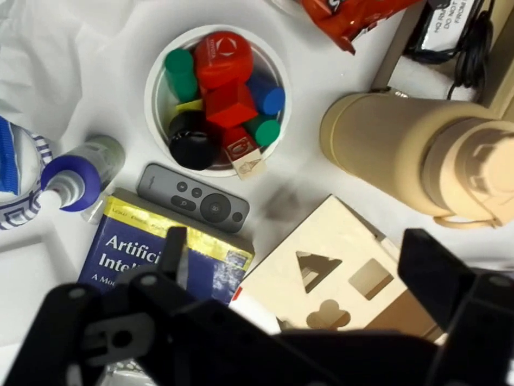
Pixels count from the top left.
The range from the camera to the grey remote is 0.50 m.
Width-wise, the grey remote comes in at 0.05 m.
The longest visible dimension of the grey remote is 0.14 m.
